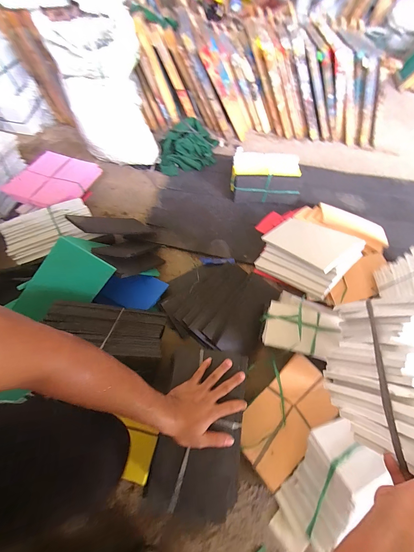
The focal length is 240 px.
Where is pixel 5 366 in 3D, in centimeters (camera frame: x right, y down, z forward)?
(-21.2, 9.6, 26.3)

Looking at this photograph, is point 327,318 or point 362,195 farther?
point 362,195

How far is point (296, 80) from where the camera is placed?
115.3cm

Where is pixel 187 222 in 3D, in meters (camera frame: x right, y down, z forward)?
(-0.085, -0.234, 1.074)

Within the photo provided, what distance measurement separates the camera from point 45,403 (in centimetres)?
47.8

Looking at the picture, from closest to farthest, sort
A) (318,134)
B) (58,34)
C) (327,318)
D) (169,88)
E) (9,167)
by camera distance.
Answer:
(327,318) → (58,34) → (9,167) → (169,88) → (318,134)

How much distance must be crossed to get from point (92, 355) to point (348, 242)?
0.752 metres

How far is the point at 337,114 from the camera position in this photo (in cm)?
125.4

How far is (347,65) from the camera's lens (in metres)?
1.075

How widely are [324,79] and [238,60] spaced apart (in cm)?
42.1

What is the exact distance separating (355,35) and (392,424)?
1.686m

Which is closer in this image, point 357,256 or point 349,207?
point 357,256

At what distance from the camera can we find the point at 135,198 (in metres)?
1.145

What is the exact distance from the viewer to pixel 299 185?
3.442 ft

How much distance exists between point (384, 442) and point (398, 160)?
1575 millimetres

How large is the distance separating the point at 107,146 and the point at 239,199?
64.7 cm

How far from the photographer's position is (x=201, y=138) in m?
1.238

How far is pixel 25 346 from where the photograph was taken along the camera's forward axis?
279 millimetres

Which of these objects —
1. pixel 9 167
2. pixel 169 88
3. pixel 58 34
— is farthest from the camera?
pixel 169 88

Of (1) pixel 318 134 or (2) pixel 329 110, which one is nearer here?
(2) pixel 329 110

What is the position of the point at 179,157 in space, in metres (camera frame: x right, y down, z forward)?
(-0.132, -0.575, 1.186)

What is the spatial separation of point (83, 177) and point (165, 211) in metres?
0.346

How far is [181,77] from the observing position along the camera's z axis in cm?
122.7
